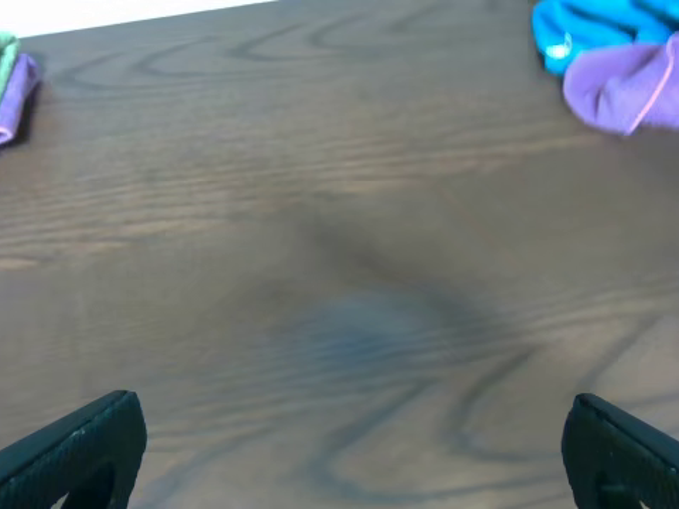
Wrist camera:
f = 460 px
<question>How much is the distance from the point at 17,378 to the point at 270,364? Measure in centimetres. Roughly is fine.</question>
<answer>around 18 cm</answer>
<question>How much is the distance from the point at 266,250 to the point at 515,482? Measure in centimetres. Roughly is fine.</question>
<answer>around 25 cm</answer>
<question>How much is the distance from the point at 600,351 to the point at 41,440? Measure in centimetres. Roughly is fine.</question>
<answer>around 36 cm</answer>
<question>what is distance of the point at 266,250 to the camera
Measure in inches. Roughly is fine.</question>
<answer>around 15 in</answer>
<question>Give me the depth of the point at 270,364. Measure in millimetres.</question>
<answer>around 339 mm</answer>
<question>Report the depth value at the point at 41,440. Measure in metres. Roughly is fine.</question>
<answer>around 0.07 m</answer>
